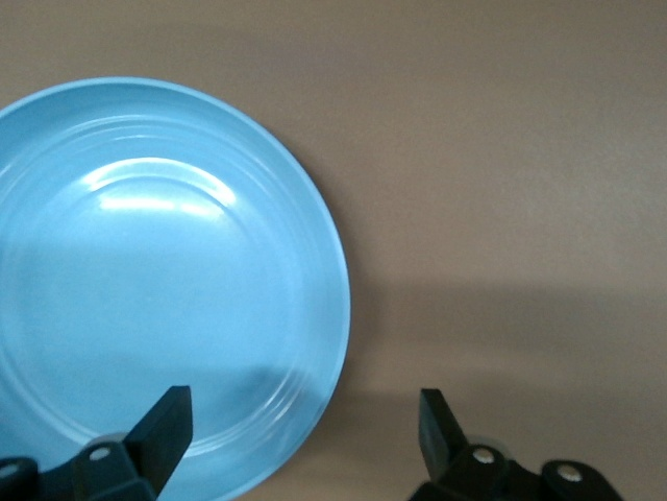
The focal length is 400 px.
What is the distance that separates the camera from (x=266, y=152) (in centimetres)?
18.1

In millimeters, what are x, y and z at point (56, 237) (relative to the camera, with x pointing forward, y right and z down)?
(194, -135, -7)

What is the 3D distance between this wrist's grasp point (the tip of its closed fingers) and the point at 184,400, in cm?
4.8

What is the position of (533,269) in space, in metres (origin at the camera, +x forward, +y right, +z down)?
(0.196, 0.096, 0.009)

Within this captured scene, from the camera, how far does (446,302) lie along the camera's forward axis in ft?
0.650

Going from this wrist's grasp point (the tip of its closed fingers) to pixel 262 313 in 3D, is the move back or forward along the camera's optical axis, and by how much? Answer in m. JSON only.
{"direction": "forward", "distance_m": 0.030}

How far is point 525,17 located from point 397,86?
2.70 inches

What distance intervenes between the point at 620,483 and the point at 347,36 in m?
0.260

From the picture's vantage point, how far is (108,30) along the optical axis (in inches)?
7.63

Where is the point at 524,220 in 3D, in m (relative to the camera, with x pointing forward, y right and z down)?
(0.195, 0.092, -0.015)

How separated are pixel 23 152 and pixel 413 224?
185 millimetres

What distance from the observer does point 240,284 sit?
0.635 feet

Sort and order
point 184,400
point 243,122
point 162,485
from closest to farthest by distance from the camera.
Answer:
point 162,485 → point 184,400 → point 243,122

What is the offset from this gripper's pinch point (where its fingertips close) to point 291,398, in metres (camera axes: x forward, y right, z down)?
(0.028, -0.011, 0.010)

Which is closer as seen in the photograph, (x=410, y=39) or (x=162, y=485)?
(x=162, y=485)

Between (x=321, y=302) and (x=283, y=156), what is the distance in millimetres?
68

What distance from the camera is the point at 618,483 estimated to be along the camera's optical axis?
202 millimetres

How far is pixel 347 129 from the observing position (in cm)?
19.4

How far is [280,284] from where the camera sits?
0.192 metres

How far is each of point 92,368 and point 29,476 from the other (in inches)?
4.30

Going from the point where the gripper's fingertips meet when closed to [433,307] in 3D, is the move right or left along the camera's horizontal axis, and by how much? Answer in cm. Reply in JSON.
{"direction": "right", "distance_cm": 5.8}

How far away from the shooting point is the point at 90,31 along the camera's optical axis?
0.194 meters

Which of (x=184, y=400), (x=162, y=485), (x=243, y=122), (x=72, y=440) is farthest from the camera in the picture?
(x=72, y=440)

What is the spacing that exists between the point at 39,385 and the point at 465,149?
23.9cm

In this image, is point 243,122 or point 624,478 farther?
point 624,478

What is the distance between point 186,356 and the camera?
0.643 ft
